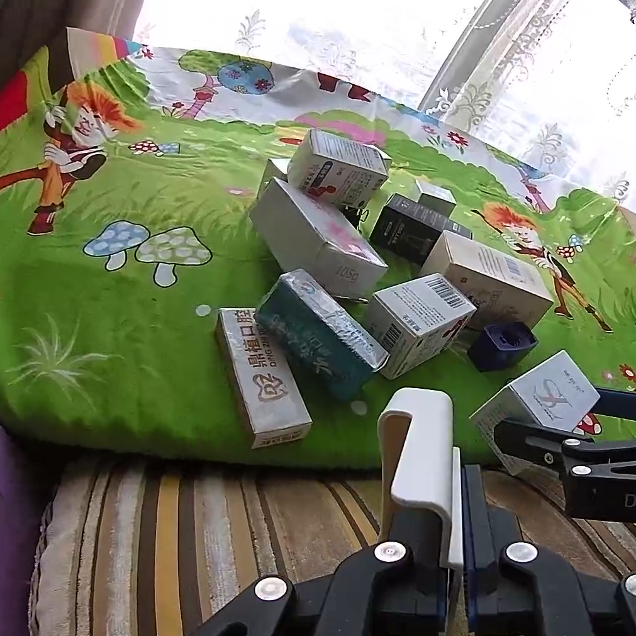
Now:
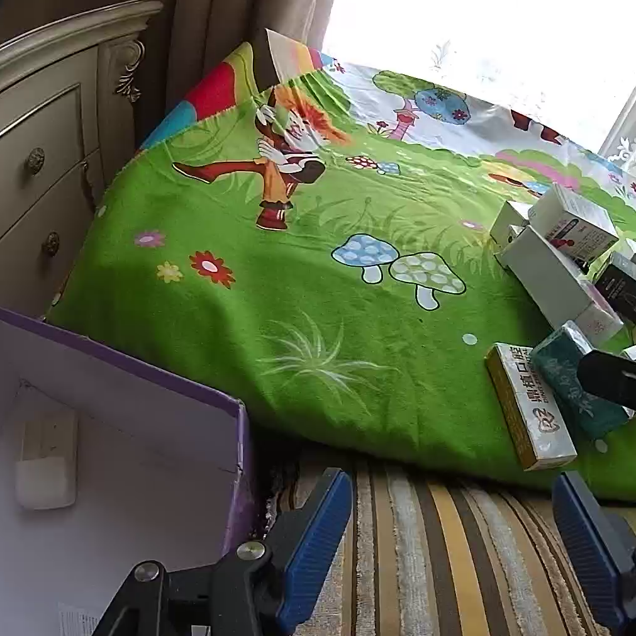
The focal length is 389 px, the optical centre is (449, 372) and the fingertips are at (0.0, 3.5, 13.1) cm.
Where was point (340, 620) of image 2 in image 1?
[67, 631]
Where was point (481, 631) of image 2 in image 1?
out of view
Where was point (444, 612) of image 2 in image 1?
[142, 621]
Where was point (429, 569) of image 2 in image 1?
[135, 574]
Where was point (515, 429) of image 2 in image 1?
[238, 402]
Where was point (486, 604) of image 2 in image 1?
[184, 613]
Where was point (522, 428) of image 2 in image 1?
[241, 400]
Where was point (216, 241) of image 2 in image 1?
out of view
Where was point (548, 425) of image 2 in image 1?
[272, 392]
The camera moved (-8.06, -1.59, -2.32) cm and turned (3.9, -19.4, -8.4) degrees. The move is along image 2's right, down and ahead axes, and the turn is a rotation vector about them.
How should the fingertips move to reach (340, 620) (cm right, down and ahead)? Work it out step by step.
Same point in image 1: (67, 631)
Lens distortion: too large to triangulate
Estimated depth ≈ 12.1 cm
Right of the camera ≈ -4.1 cm
Down from the camera ≈ 9.4 cm
From the fingertips = (right, down, depth) - fingertips = (-4.1, 9.4, 12.1) - (0.0, 3.5, 13.1) = (-4.1, 5.9, -1.0) cm
Between the fingers? no
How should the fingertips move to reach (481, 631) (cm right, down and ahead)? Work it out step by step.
Same point in image 1: out of view, so can't triangulate
Estimated depth ≈ 12.2 cm
Right of the camera ≈ 1.2 cm
Down from the camera ≈ 9.7 cm
From the fingertips = (right, down, depth) - fingertips = (1.2, 9.7, 12.2) - (0.0, 3.5, 13.1) = (1.2, 6.2, -0.9) cm
Between the fingers? no
